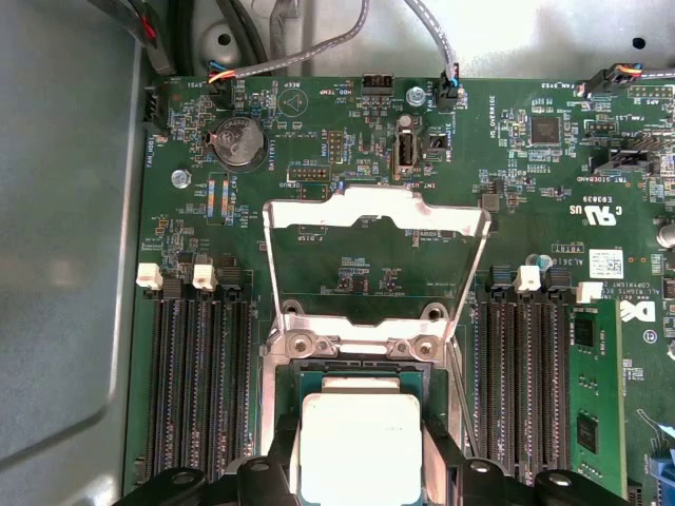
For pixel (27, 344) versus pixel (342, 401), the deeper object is pixel (342, 401).
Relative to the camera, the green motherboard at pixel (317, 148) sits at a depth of 0.169 metres.
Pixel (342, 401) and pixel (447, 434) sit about 0.037 metres from each other.
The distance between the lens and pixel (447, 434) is 0.135 metres.
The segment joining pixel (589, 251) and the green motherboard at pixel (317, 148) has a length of 0.114 metres.
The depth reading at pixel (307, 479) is 0.144 metres.
